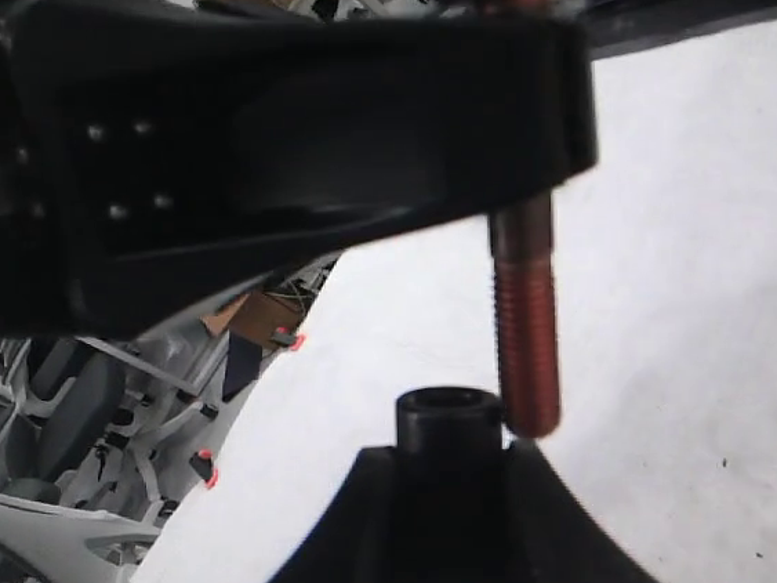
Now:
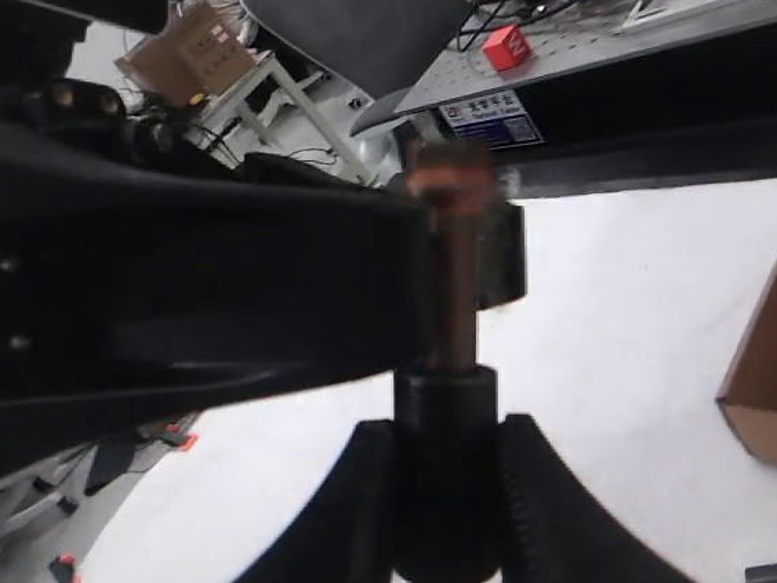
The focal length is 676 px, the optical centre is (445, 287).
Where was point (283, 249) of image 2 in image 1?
moved
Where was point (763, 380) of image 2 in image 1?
out of view
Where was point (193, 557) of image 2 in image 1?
[313, 446]
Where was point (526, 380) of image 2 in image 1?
[627, 244]
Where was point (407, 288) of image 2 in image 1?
moved
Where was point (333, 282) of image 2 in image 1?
moved
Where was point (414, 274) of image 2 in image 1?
moved
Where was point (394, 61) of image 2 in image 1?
out of view
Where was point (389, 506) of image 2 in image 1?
on the gripper
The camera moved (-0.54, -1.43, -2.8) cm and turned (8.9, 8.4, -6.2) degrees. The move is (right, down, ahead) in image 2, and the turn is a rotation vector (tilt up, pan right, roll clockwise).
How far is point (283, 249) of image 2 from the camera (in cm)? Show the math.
In image 1: it moved, so can't triangulate
Depth by eye ≈ 9.1 cm
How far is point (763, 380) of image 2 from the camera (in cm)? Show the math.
In image 1: out of view, so can't triangulate
Depth by eye ≈ 34.7 cm
